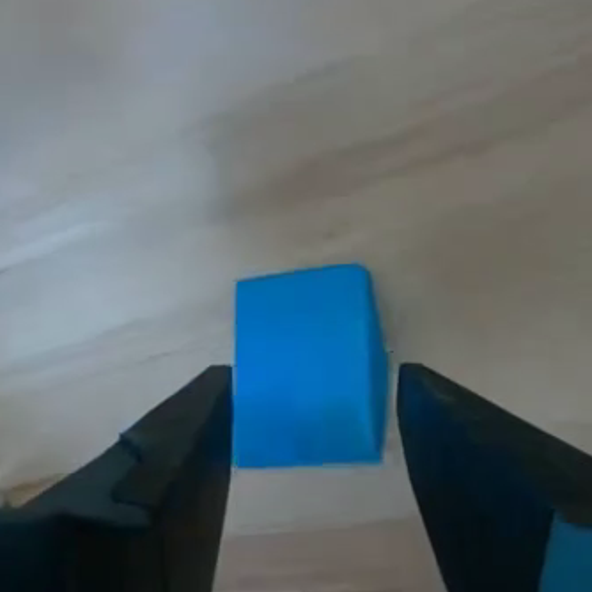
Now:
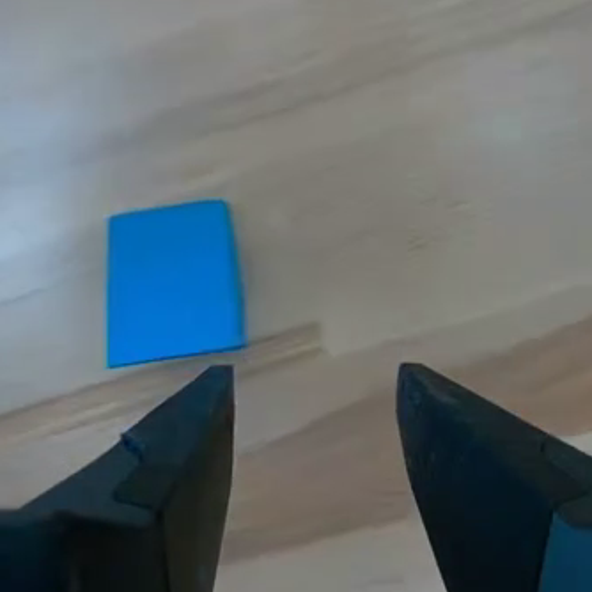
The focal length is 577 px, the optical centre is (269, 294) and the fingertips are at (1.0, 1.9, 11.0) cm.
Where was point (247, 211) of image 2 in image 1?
[389, 275]
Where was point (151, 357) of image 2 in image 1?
[279, 460]
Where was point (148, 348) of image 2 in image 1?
[276, 449]
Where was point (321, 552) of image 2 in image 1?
out of view
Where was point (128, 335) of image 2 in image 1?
[252, 423]
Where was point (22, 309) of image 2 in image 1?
[166, 365]
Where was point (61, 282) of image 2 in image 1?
[201, 341]
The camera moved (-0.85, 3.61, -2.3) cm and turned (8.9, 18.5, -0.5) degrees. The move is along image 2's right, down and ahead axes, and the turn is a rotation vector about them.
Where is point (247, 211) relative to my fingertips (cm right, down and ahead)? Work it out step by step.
Same point in image 1: (389, 275)
Lens distortion: small
Without the rotation = (389, 275) rotated by (-8.9, -18.5, 0.5) degrees = (200, 366)
Parallax in y = 366 - 211 = 155 px
Pixels from centre = 366 - 294 = 72 px
Depth = (focal length * move down - pixels from centre * move ahead) / parallax = (577 * 3.61 - 72 * (-2.3)) / 155 = (2082.97 - (-165.6)) / 155 = 2248.57 / 155 = 14.5 cm
Right of the camera = (x - centre x) * depth / focal length = (247 - 269) * 14.5 / 577 = -0.6 cm
Down from the camera = (y - centre y) * depth / focal length = (211 - 294) * 14.5 / 577 = -2.1 cm
Offset = (right, down, depth) - fingertips = (-0.6, -2.1, 14.5) - (1.0, 1.9, 11.0) = (-1.6, -4.0, 3.5) cm
Between the fingers? no
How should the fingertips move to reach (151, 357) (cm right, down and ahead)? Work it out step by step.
Same point in image 1: (279, 460)
Lens distortion: small
Without the rotation = (279, 460) rotated by (-8.9, -18.5, 0.5) degrees = (79, 574)
Parallax in y = 574 - 357 = 217 px
Pixels from centre = 574 - 294 = 280 px
Depth = (focal length * move down - pixels from centre * move ahead) / parallax = (577 * 3.61 - 280 * (-2.3)) / 217 = (2082.97 - (-644)) / 217 = 2726.97 / 217 = 12.6 cm
Right of the camera = (x - centre x) * depth / focal length = (151 - 269) * 12.6 / 577 = -2.6 cm
Down from the camera = (y - centre y) * depth / focal length = (357 - 294) * 12.6 / 577 = 1.4 cm
Offset = (right, down, depth) - fingertips = (-2.6, 1.4, 12.6) - (1.0, 1.9, 11.0) = (-3.6, -0.5, 1.6) cm
Between the fingers? no
